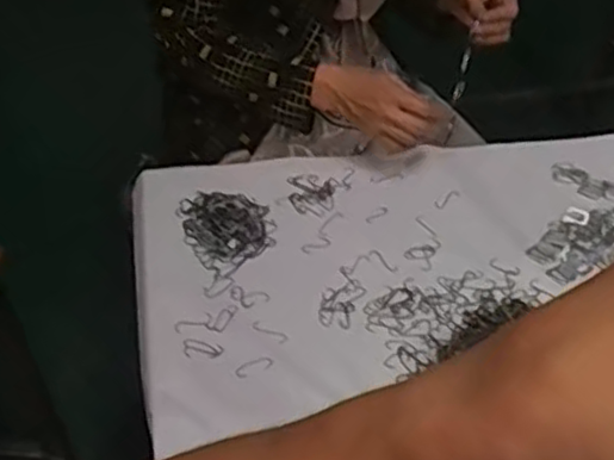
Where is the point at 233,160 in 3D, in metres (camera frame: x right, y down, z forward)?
(-0.095, -0.089, 1.018)

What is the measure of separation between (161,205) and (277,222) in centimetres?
13.6

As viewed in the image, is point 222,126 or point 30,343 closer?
point 222,126

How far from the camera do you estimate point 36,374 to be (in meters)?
1.491

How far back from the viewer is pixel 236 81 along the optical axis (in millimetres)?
1027

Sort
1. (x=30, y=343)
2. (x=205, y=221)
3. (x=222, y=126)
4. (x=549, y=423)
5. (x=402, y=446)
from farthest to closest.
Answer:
1. (x=30, y=343)
2. (x=222, y=126)
3. (x=205, y=221)
4. (x=402, y=446)
5. (x=549, y=423)

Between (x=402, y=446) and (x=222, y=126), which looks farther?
(x=222, y=126)

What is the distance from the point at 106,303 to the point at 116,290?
0.032 meters

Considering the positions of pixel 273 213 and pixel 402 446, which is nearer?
pixel 402 446

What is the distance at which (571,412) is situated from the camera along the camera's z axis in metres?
0.133

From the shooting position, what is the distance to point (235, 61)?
3.330 feet

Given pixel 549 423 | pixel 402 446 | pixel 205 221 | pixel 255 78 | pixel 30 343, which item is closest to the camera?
pixel 549 423

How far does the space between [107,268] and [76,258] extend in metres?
0.069

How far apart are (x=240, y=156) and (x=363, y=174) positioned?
0.524ft

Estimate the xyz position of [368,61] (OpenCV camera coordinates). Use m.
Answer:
(0.088, -0.241, 1.158)

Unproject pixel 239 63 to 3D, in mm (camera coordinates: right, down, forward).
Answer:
(-87, -210, 1016)

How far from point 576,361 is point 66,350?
58.13 inches

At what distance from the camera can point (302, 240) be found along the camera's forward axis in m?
0.915

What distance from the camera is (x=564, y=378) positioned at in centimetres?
13.5

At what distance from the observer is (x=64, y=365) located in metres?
1.518

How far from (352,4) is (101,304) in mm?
758

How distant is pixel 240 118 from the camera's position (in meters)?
1.152

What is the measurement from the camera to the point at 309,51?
114.3 centimetres
